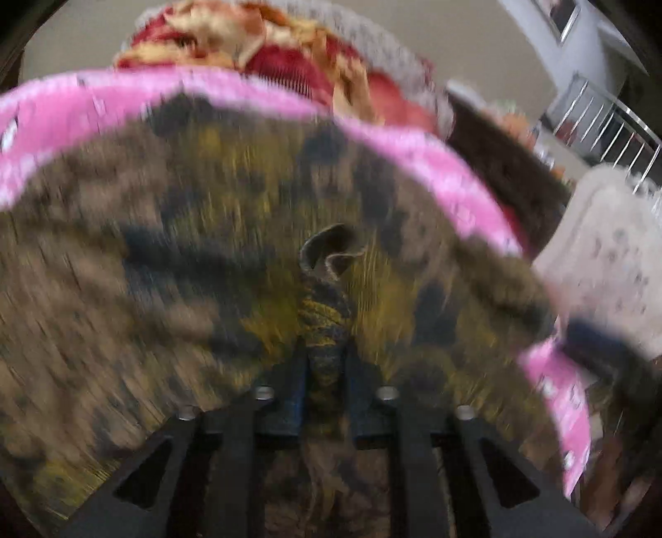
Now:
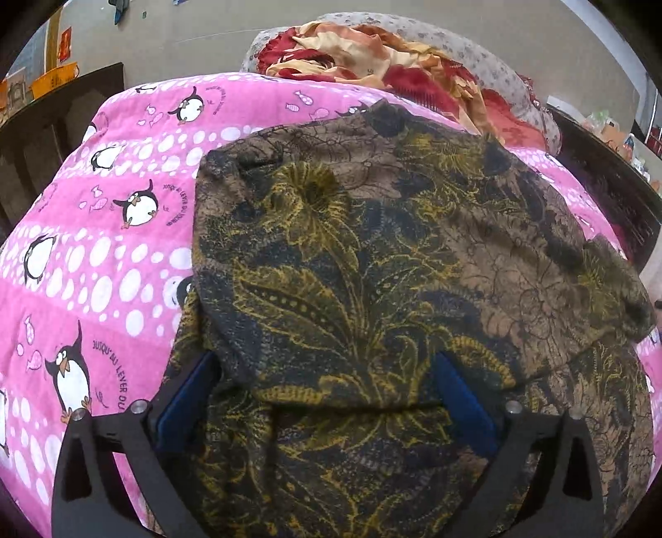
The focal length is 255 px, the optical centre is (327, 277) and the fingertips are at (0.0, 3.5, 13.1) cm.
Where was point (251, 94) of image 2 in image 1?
[53, 109]
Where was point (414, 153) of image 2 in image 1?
[194, 156]
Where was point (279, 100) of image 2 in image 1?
[72, 112]
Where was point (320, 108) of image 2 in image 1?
[110, 112]
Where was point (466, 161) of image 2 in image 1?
[269, 158]
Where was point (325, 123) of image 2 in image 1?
[107, 132]
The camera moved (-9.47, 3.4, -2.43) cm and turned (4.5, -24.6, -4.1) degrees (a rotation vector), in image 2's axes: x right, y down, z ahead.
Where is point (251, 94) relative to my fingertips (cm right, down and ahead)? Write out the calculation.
In image 1: (53, 109)
Lens distortion: too large to triangulate
Depth by eye ≈ 19.9 cm
Right of the camera ≈ -7.6 cm
Down from the camera ≈ -18.4 cm
From the fingertips = (right, down, depth) - fingertips = (-7.6, -18.4, 19.9) - (0.0, 3.5, 13.1) = (-7.6, -21.9, 6.8) cm
Between the fingers? no
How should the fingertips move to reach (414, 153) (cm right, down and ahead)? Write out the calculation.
In image 1: (194, 156)
Lens distortion: too large to triangulate
Depth by eye ≈ 19.1 cm
Right of the camera ≈ 7.5 cm
Down from the camera ≈ -10.7 cm
From the fingertips = (right, down, depth) - fingertips = (7.5, -10.7, 19.1) - (0.0, 3.5, 13.1) = (7.5, -14.2, 6.0) cm
Between the fingers? no
